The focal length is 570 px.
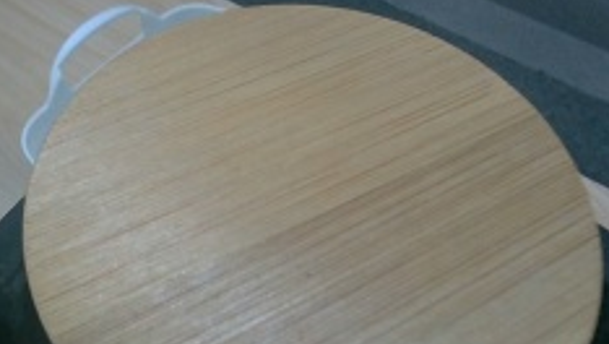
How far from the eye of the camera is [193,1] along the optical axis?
53.8 centimetres

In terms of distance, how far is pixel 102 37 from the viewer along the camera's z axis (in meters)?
0.49

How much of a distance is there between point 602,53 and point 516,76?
284 millimetres

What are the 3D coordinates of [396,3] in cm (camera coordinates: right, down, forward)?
(24.9, -46.2, 159.6)

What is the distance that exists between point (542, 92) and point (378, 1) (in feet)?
1.59

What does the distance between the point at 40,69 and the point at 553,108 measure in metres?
1.26

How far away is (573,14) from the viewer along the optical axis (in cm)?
167.5

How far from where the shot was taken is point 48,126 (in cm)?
31.5

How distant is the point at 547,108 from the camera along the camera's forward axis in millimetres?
1424

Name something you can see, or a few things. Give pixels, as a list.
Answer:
- wooden disc [308, 241]
- white tub [100, 53]

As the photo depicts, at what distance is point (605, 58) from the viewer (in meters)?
1.57

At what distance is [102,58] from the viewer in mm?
473

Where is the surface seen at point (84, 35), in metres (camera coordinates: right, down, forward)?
(-0.130, -0.081, 0.321)

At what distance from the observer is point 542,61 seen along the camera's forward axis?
1.53 meters
